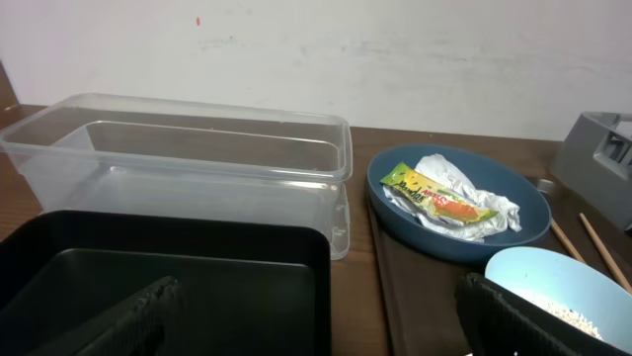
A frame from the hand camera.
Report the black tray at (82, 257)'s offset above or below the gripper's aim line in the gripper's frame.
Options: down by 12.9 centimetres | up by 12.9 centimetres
down by 12.9 centimetres
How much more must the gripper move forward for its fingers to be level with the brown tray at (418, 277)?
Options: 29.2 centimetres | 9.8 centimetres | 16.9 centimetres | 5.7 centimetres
16.9 centimetres
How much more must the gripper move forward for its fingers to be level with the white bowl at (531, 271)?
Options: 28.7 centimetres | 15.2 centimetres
15.2 centimetres
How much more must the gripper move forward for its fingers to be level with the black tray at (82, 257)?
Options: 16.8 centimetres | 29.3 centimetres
16.8 centimetres
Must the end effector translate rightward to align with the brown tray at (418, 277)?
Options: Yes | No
Yes
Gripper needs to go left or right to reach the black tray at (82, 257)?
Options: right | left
left
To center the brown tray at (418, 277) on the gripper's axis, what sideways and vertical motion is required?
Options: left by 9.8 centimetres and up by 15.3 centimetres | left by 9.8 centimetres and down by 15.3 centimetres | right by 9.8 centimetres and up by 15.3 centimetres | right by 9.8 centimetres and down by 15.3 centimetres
right by 9.8 centimetres and down by 15.3 centimetres
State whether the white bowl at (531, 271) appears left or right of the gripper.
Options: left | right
right
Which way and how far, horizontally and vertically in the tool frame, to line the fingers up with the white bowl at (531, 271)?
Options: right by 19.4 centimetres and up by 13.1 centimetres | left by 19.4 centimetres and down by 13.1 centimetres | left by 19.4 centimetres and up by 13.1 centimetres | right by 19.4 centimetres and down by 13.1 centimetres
right by 19.4 centimetres and down by 13.1 centimetres
